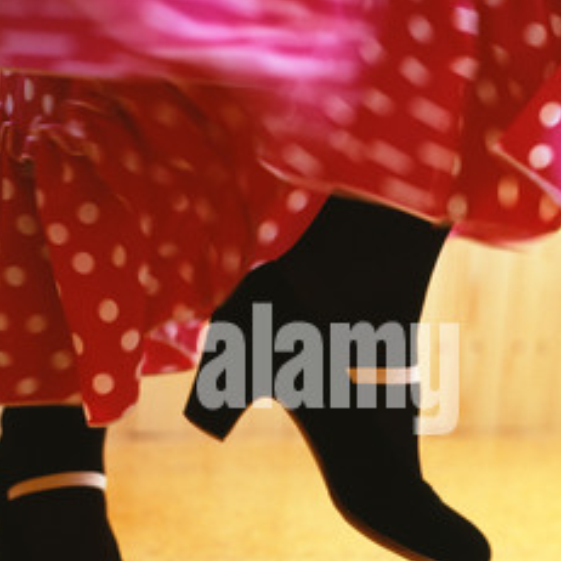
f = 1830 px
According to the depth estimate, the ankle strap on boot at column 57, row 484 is 117.5 cm from the camera.
